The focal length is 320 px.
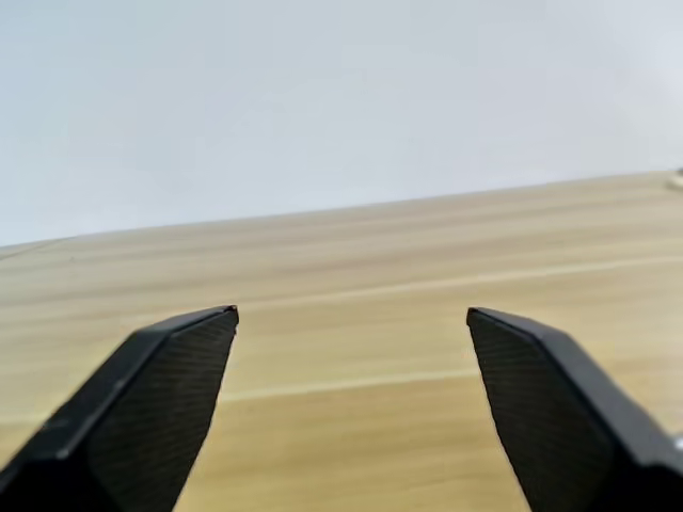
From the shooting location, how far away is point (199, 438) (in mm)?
77

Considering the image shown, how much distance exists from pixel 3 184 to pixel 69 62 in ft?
0.785

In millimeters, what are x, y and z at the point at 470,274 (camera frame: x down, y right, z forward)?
(-3, 115, 306)

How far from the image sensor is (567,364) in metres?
0.060

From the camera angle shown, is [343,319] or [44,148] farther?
[44,148]

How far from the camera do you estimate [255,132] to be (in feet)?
1.698

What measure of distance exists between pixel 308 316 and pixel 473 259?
0.184 meters

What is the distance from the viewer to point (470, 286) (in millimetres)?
287

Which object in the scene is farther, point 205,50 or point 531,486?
point 205,50

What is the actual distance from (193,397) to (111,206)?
0.625 metres

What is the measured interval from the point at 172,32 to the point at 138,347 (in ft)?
1.892

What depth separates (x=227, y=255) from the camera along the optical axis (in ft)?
1.364

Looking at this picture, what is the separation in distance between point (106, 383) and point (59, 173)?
673mm

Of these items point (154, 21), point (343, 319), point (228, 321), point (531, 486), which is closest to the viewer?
point (531, 486)

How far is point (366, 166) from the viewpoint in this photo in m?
0.542

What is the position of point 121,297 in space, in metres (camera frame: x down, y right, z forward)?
(0.019, -0.234, 0.334)

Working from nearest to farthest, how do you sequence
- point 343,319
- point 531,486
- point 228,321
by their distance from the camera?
1. point 531,486
2. point 228,321
3. point 343,319

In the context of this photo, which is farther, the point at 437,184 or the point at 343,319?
the point at 437,184

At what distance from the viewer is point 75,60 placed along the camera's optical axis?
470 mm

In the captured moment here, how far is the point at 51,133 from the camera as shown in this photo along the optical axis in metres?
0.507

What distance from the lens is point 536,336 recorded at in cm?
6.7

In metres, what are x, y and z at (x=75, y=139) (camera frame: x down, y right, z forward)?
(-0.222, -0.435, 0.512)

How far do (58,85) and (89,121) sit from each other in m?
0.061
